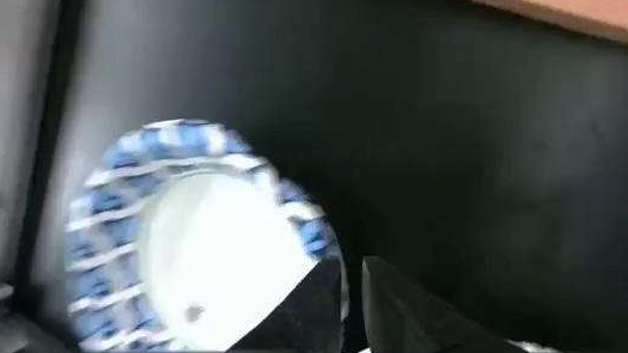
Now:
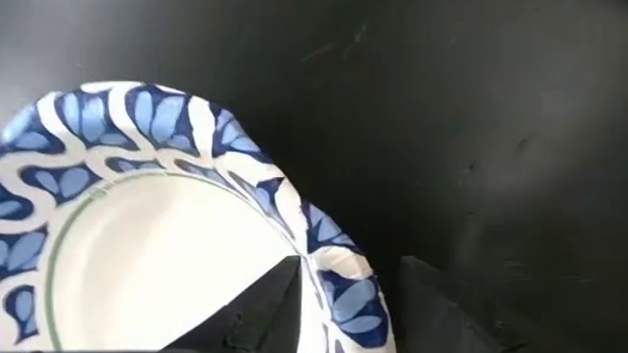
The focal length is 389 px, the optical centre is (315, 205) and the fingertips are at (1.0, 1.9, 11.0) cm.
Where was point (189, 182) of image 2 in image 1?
[213, 176]
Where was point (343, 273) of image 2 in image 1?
[304, 216]
